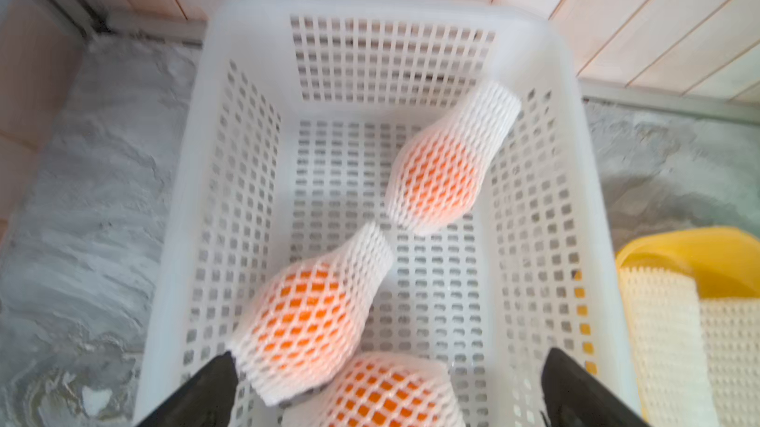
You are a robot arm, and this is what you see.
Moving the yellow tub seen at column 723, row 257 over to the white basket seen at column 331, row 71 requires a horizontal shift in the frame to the left.
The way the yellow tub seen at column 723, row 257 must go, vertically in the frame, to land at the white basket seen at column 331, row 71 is up.
